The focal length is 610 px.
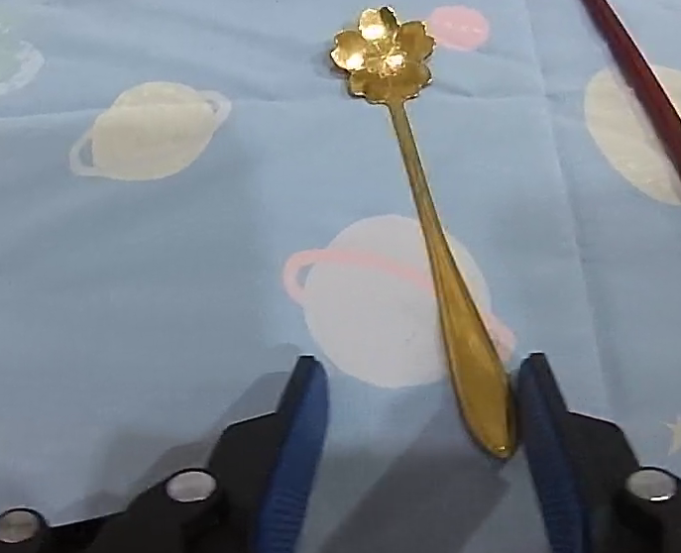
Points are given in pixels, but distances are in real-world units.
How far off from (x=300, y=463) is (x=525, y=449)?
4.5 centimetres

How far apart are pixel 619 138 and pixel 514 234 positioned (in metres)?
0.045

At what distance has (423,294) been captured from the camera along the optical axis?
5.42 inches

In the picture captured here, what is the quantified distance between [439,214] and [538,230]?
25 millimetres

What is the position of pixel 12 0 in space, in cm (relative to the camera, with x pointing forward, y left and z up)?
(18.2, 12.3, 9.4)

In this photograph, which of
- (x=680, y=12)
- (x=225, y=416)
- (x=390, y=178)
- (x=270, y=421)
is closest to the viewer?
(x=270, y=421)

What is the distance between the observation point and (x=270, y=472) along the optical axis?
0.287 feet

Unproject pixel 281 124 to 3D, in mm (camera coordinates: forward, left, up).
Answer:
(157, 16, 40)

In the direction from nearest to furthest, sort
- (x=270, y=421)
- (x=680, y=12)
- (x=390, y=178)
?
(x=270, y=421)
(x=390, y=178)
(x=680, y=12)

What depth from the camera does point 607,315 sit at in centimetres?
13.3

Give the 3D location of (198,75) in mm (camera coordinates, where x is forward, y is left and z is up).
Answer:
(164, 41, 56)

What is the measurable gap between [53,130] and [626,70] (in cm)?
17.1

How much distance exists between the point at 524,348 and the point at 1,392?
125mm

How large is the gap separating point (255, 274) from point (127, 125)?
59mm

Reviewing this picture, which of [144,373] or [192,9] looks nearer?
[144,373]

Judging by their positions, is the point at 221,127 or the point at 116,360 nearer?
the point at 116,360

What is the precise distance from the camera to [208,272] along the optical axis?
0.142 metres

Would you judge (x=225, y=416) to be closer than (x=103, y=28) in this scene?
Yes

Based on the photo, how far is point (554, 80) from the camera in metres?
0.160

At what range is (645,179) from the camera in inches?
5.77

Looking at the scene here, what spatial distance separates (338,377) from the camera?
131 mm

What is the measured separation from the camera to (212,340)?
5.33 inches

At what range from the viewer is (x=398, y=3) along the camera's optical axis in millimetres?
173
